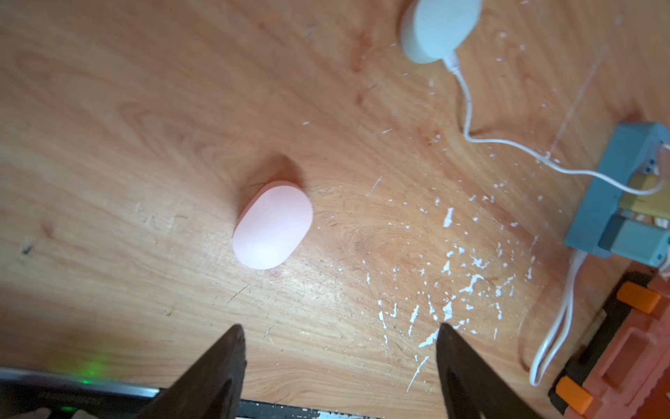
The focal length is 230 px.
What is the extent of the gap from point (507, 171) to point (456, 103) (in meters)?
0.101

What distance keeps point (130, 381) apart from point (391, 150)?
258 millimetres

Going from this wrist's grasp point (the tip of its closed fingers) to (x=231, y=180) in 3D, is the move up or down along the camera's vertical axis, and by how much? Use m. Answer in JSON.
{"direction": "up", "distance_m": 0.065}

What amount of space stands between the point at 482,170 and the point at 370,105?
138mm

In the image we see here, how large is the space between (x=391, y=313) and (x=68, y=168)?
267 mm

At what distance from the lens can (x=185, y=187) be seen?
0.153 metres

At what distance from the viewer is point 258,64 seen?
0.150 meters

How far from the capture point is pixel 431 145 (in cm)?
20.9

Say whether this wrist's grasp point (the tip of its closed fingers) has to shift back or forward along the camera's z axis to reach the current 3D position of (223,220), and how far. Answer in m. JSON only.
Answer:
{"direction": "forward", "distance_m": 0.071}

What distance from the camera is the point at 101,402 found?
0.556 feet

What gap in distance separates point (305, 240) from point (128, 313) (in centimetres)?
12.8

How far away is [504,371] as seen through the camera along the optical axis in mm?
354

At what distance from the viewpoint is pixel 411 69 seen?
0.185 meters

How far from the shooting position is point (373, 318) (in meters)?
0.237

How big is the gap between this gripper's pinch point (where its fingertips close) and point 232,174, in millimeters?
120

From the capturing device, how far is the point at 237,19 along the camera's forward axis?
14.0 cm

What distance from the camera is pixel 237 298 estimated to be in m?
0.183

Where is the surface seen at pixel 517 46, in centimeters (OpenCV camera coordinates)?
(16.2, -13.3, 21.3)

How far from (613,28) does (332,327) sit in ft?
1.355

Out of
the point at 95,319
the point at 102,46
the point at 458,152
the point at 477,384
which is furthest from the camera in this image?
the point at 458,152

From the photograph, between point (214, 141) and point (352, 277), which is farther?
point (352, 277)

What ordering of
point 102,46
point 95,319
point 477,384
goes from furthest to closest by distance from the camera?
point 95,319
point 102,46
point 477,384

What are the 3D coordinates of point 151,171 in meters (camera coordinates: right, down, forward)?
(-0.116, -0.018, 0.145)

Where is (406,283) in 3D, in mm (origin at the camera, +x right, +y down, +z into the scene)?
(69, 77, 240)

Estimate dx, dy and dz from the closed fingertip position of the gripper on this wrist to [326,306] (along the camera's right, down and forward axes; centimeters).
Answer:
(-1.2, 3.8, 11.9)

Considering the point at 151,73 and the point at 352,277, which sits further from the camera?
the point at 352,277

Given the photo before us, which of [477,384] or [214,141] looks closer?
[477,384]
